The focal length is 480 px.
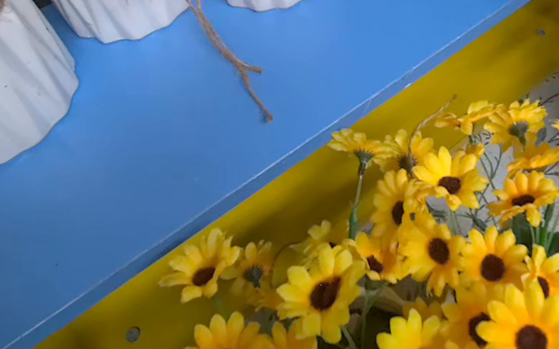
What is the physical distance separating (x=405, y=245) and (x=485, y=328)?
5.6cm

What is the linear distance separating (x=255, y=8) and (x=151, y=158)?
0.113 meters

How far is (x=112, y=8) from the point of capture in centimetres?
29.3

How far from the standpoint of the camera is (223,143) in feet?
0.874

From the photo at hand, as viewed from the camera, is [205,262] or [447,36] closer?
[205,262]

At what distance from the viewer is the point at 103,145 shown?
0.279 m

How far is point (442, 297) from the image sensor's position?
235 millimetres

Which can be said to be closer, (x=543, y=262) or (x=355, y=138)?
(x=543, y=262)

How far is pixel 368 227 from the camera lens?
0.979 feet

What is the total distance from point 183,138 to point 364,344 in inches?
5.37

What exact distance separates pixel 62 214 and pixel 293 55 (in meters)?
0.145

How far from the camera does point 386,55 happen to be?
27.7 cm

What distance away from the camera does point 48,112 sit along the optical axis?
0.280 metres

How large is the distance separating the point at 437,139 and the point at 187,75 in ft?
0.520

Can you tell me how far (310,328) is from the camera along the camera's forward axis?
0.190 metres

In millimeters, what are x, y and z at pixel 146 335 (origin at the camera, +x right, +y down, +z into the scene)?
(-87, 100, 364)

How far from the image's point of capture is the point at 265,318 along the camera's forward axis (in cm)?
23.6

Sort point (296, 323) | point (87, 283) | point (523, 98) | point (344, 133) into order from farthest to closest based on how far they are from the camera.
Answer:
point (523, 98), point (344, 133), point (87, 283), point (296, 323)

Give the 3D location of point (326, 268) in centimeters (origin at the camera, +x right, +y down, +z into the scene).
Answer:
(2.2, 3.6, 21.0)

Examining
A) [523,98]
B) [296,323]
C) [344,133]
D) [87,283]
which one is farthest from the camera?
[523,98]

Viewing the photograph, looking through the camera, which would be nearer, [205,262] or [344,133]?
[205,262]

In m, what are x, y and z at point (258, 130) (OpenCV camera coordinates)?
(-0.010, -0.024, 0.267)

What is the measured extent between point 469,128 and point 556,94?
206 millimetres
